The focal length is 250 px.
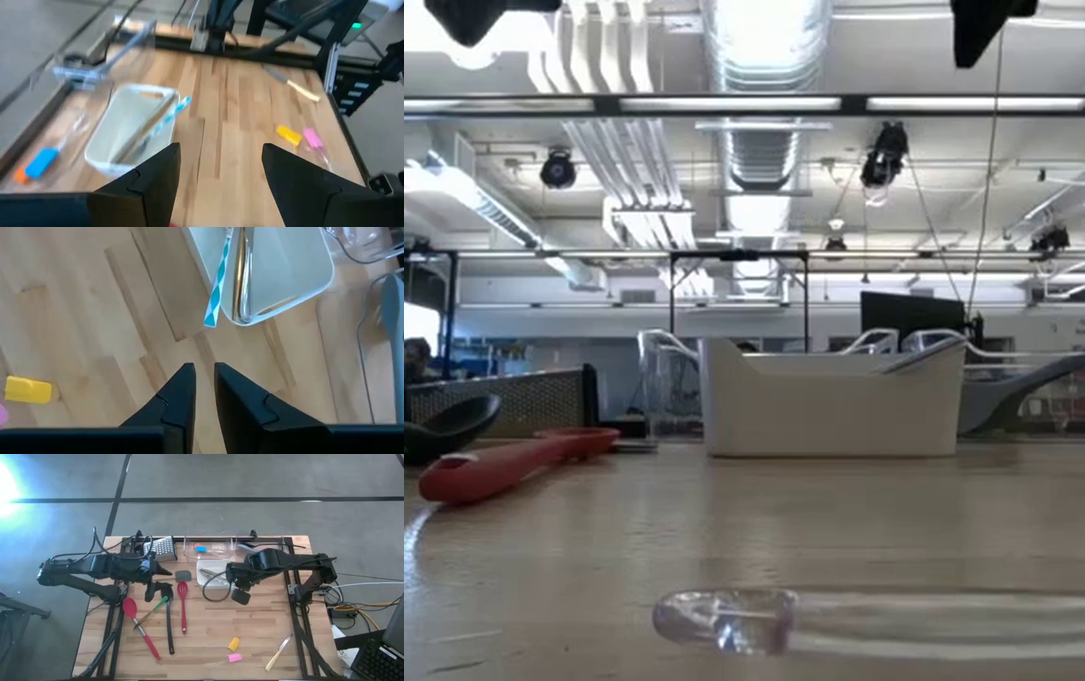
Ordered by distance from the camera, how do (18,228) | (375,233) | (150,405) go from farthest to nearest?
1. (375,233)
2. (18,228)
3. (150,405)

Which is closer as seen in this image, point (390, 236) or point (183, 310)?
point (183, 310)

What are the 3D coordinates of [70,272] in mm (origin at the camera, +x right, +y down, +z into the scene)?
(-176, -91, 323)

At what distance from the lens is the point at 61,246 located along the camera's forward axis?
0.317 meters

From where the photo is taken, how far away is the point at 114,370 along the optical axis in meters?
0.348

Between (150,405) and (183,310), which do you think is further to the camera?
(183,310)

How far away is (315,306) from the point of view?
0.386 meters

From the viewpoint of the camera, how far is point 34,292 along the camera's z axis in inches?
12.53

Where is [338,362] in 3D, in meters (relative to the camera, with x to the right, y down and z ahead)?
(0.208, 0.032, 0.402)

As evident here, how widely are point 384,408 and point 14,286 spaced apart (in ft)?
1.891

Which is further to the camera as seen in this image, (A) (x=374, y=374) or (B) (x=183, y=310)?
(A) (x=374, y=374)

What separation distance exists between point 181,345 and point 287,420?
0.988ft

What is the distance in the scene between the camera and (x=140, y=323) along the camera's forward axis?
346mm

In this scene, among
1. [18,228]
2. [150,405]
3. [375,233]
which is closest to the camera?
[150,405]

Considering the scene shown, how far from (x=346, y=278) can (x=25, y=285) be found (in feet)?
1.494

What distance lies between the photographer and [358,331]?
0.402m

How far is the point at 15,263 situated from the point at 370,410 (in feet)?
1.848

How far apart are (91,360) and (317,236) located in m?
0.324

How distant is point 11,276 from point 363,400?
0.543 meters

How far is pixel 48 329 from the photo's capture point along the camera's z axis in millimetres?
327

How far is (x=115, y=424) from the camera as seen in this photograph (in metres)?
0.356

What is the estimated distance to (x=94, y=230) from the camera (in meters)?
0.322

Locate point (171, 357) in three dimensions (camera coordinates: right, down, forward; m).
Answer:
(-0.043, 0.023, 0.359)
